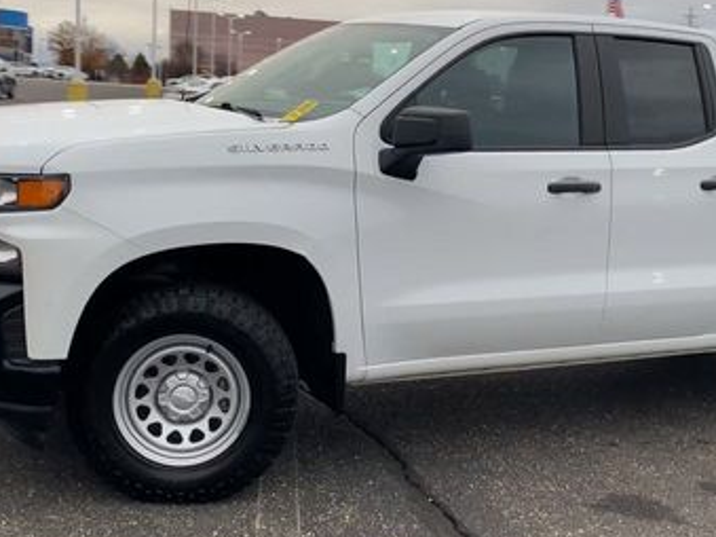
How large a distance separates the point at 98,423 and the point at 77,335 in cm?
34

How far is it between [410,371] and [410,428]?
2.89 feet

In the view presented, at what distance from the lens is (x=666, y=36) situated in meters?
5.45

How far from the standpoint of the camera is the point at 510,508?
4643 mm

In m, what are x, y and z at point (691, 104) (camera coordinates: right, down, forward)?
(1.57, -0.77, 5.43)

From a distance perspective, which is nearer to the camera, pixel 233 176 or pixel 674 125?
pixel 233 176

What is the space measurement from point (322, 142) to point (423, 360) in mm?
1001

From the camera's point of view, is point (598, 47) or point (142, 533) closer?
point (142, 533)

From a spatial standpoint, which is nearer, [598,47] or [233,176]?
[233,176]

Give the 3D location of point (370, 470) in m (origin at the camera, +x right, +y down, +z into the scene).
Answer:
(0.06, 0.86, 5.04)

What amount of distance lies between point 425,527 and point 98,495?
1.27 metres

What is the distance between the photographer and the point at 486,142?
16.1ft

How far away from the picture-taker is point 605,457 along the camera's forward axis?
17.4 feet

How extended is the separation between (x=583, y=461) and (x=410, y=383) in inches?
54.6

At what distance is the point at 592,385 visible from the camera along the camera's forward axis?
6.51 metres

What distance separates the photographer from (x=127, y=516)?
4460 mm

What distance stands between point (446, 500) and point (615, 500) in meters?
0.70

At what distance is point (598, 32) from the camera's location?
5.25 meters

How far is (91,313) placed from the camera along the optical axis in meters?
4.51

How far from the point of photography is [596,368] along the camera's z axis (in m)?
6.90

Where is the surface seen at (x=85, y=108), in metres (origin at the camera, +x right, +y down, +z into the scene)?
(-1.15, -0.68, 5.13)
